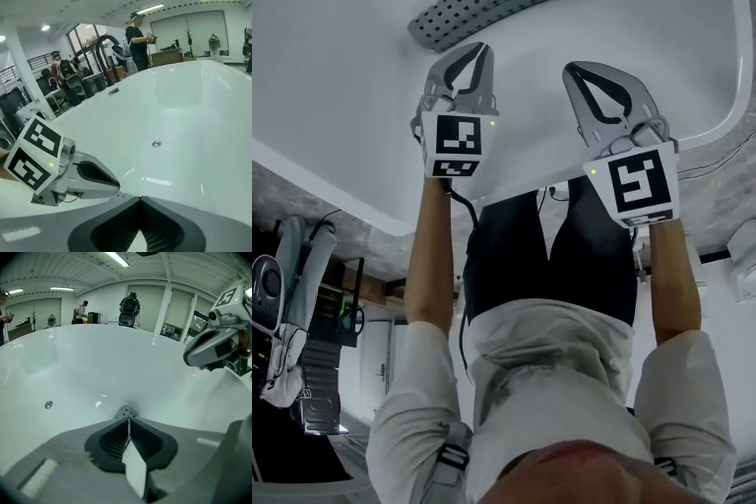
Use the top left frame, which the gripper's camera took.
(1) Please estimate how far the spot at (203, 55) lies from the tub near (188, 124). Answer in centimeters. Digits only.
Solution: 565.2
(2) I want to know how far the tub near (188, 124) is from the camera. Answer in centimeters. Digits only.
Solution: 85.8
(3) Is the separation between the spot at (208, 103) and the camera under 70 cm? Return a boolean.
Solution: false
